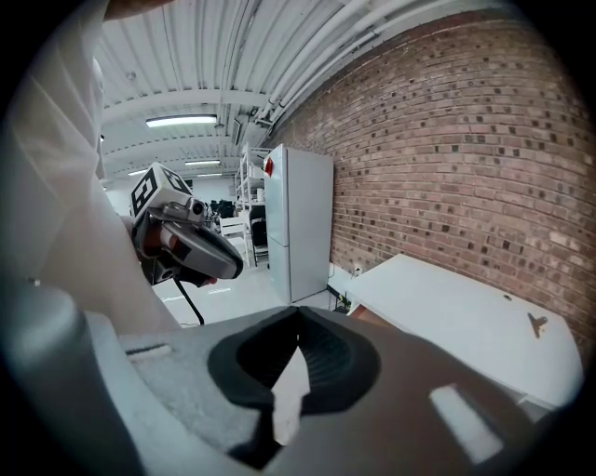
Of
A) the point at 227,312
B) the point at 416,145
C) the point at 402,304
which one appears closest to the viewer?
the point at 402,304

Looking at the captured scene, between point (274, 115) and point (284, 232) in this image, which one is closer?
point (284, 232)

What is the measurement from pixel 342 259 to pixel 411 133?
1.285m

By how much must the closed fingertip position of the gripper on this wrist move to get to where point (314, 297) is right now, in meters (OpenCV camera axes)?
(0.194, 0.661, 1.492)

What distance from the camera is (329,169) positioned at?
1.289 m

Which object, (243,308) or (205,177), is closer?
(243,308)

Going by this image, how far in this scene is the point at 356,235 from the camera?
1275 millimetres

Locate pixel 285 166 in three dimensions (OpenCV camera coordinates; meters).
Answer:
(-0.107, -0.575, 1.071)

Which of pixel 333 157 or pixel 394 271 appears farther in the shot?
pixel 333 157

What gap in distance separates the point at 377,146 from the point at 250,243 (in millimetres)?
2268

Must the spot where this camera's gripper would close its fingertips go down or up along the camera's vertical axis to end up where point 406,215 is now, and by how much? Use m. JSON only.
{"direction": "up", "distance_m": 0.207}

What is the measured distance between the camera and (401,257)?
0.810m

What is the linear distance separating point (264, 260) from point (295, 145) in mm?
2047

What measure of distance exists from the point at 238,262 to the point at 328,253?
149.2 cm

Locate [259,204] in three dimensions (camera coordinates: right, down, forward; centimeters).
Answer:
(-70.0, -57.9, 242.4)

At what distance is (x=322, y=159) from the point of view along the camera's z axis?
1.221 metres

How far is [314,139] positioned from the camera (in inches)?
61.86

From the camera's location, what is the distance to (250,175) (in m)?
2.177

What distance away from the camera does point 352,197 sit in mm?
1242

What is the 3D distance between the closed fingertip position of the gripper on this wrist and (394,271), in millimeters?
763

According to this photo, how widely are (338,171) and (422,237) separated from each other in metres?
0.984

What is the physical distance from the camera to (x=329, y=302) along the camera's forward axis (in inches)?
58.57

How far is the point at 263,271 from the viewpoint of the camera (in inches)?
87.08

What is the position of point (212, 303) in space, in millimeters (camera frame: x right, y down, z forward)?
(-1019, 788, 1430)

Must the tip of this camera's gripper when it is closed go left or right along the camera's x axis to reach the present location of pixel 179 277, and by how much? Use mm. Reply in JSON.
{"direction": "left", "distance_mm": 167}

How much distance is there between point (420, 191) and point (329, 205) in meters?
0.835

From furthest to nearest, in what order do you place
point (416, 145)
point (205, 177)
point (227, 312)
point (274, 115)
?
point (205, 177), point (274, 115), point (227, 312), point (416, 145)
